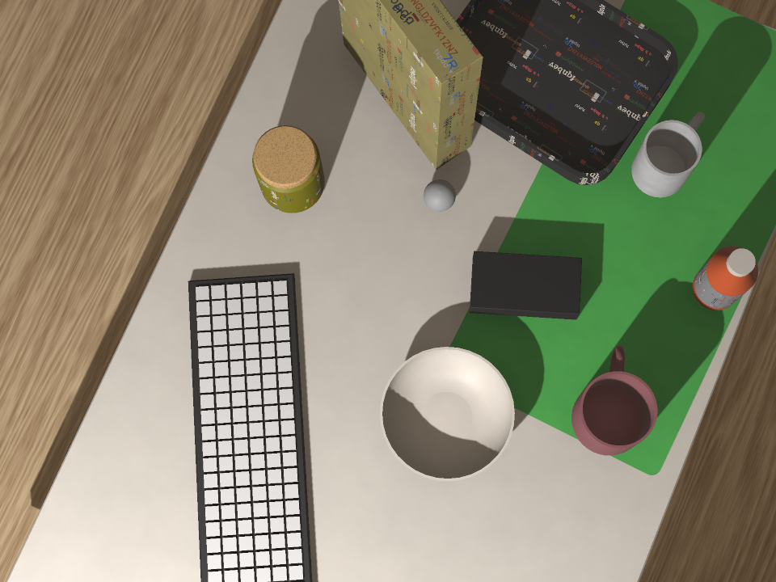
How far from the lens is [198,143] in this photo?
2.655m

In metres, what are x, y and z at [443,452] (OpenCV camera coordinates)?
(0.066, 0.193, 1.754)

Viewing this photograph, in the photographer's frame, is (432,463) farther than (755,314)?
No

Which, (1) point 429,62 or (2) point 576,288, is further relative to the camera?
(2) point 576,288

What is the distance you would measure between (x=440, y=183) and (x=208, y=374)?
364mm

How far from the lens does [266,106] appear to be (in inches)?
72.85

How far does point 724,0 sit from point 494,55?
99.7cm

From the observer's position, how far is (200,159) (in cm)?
264.9

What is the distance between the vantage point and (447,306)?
1.795 meters

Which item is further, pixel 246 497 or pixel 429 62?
pixel 246 497

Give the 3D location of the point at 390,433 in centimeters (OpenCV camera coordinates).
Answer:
(0.3, 16.9, 173.6)

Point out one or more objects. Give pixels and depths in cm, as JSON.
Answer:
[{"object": "keyboard", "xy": [249, 430], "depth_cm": 175.4}, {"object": "tray", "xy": [567, 79], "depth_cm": 184.8}]

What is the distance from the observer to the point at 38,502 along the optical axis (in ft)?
8.298

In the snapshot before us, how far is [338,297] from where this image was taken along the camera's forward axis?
5.904 feet

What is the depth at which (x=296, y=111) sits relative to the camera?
184.8 centimetres

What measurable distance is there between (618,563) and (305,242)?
0.541m

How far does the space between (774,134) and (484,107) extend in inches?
14.32

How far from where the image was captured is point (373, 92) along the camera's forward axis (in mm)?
1852
